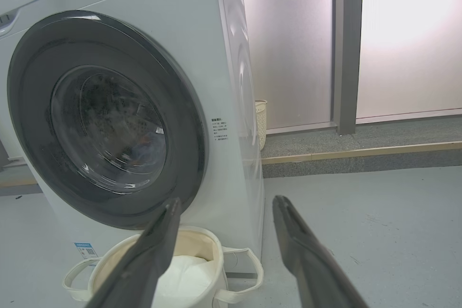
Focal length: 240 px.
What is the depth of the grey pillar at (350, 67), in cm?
108.5
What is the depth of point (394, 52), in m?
1.130
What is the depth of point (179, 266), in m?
0.597
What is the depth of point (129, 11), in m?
0.415
